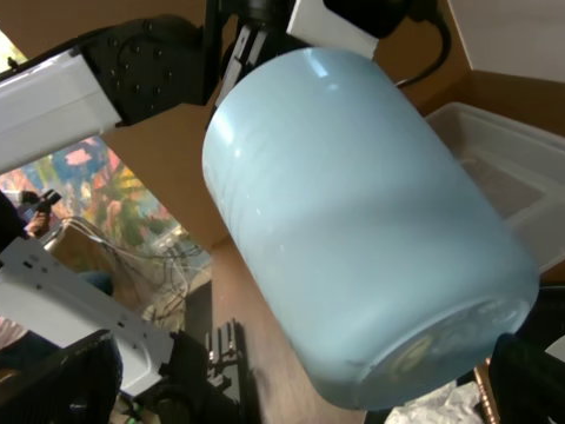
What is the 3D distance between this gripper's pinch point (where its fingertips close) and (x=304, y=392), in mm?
457

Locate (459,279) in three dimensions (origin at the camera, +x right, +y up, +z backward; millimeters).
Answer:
(35, -13, -73)

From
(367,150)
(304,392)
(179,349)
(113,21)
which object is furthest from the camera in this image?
(113,21)

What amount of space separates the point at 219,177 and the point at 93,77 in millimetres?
194

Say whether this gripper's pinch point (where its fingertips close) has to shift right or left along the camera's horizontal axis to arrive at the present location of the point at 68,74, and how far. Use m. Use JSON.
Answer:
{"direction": "left", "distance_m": 0.144}

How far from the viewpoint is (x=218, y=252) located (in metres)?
0.96

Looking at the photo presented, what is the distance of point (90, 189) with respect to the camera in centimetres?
265.6

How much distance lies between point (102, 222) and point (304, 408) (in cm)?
261.1

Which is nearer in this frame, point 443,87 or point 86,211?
point 443,87

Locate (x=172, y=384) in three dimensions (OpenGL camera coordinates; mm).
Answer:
(-118, -185, -415)

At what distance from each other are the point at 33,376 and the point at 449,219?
0.09 m

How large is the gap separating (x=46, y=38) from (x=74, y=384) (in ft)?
2.67

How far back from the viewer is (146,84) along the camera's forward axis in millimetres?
255

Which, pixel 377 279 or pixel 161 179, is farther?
pixel 161 179

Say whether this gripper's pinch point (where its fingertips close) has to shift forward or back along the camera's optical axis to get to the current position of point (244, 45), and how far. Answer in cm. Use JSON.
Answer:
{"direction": "forward", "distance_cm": 9.3}

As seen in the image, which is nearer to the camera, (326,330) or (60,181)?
(326,330)

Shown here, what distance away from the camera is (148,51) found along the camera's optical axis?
0.24m

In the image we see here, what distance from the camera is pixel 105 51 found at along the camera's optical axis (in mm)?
247

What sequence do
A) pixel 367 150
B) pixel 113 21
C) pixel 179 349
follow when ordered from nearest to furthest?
1. pixel 367 150
2. pixel 179 349
3. pixel 113 21

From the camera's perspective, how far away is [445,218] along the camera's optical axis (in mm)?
82

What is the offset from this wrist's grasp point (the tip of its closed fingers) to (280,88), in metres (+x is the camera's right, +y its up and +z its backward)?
(-0.005, 0.069, -0.011)

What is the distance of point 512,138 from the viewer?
52.1 cm

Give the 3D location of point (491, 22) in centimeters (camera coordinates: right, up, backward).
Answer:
(43.7, 39.5, -77.1)

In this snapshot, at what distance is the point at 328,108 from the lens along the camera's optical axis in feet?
0.33

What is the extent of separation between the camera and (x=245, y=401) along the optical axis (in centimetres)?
53.3

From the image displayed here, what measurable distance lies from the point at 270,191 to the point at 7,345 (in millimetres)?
1931

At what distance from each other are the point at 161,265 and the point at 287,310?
113.22 inches
